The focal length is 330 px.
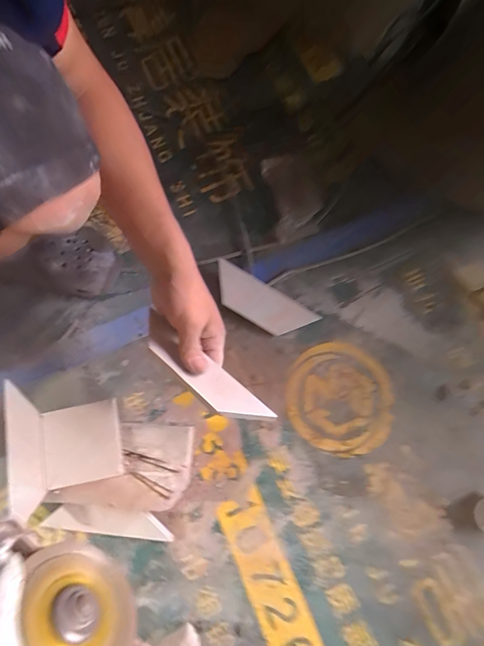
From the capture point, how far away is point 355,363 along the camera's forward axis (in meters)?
0.51

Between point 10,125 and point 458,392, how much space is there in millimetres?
596

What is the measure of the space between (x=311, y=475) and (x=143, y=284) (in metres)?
0.40

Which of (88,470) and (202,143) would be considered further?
(202,143)

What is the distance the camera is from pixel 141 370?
518mm

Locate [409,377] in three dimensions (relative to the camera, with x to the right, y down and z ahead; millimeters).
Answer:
(254, 82, 502)

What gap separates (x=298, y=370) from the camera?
0.51m

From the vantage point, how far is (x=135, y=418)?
49.7 centimetres

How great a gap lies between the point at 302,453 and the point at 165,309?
0.30 metres

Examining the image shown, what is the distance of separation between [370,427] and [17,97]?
520mm

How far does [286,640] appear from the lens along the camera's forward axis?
0.43 meters

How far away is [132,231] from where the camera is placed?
0.38 metres

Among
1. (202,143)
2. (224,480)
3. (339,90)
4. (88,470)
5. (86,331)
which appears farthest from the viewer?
(339,90)

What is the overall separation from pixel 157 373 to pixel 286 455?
0.23 metres

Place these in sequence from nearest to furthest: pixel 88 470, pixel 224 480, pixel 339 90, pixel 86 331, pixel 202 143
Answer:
pixel 88 470
pixel 224 480
pixel 86 331
pixel 202 143
pixel 339 90

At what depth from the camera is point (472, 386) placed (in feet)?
1.66

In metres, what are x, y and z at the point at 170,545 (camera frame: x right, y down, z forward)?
(-0.101, 0.312, 0.465)

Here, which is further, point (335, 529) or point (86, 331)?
point (86, 331)

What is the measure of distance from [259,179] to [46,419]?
0.49 meters

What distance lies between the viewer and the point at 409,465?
1.562ft

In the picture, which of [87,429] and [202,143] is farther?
[202,143]

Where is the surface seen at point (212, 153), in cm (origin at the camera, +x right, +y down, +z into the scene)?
(-5.2, -30.2, 59.0)

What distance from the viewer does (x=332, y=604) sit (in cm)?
44.5
